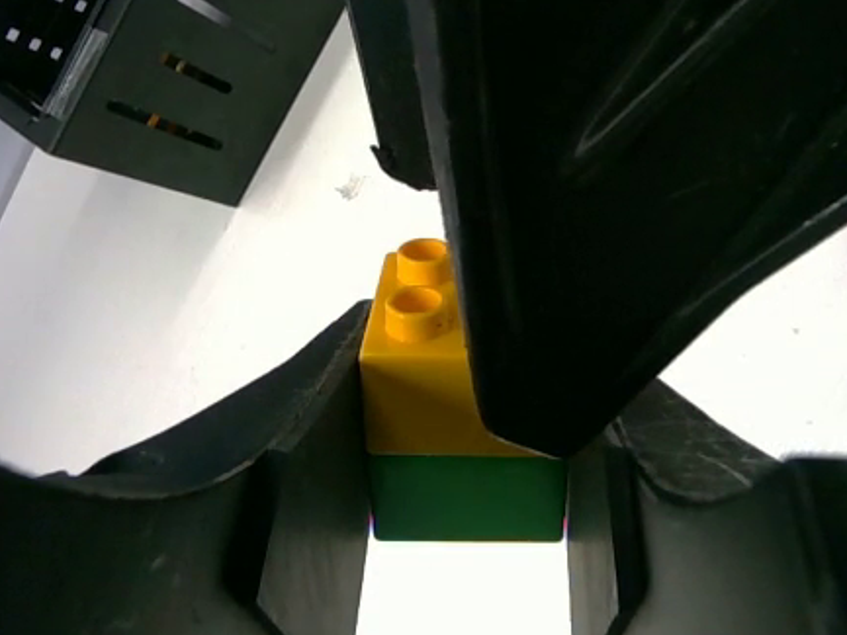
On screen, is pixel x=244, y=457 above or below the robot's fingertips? In the picture, pixel x=244, y=457 is below the robot's fingertips.
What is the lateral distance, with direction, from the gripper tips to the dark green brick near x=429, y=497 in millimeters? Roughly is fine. About 5 mm left, I think.
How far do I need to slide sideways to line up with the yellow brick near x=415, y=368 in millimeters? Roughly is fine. Close to 6 mm left.
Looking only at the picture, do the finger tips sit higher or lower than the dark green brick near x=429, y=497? In the picture, the finger tips appear higher than the dark green brick near x=429, y=497.
